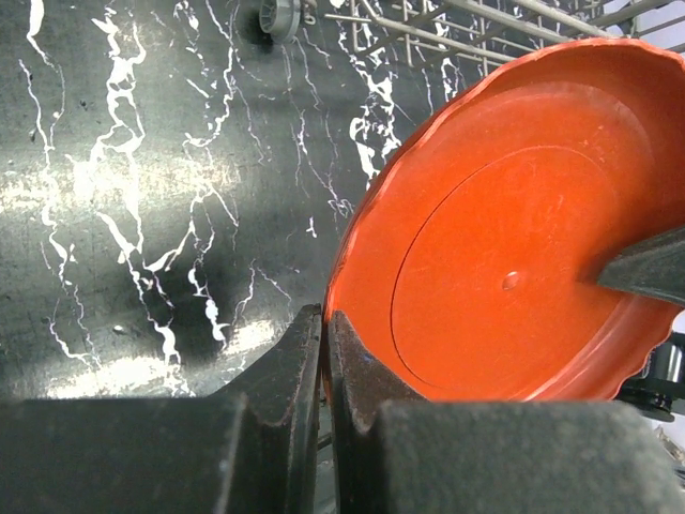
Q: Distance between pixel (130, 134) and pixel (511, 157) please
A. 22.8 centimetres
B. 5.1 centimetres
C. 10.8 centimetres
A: A
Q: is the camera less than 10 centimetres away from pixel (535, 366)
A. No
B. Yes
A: A
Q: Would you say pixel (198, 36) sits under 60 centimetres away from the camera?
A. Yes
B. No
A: A
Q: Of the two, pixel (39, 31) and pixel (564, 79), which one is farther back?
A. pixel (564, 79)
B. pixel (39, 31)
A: B
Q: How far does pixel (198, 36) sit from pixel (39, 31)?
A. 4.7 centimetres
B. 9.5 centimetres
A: B
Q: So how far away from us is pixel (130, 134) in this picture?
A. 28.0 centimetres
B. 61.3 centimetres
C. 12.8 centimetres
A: A
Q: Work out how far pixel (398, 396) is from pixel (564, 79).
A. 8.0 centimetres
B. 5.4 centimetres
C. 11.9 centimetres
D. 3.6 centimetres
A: C
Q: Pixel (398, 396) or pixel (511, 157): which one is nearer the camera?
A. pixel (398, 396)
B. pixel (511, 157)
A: A
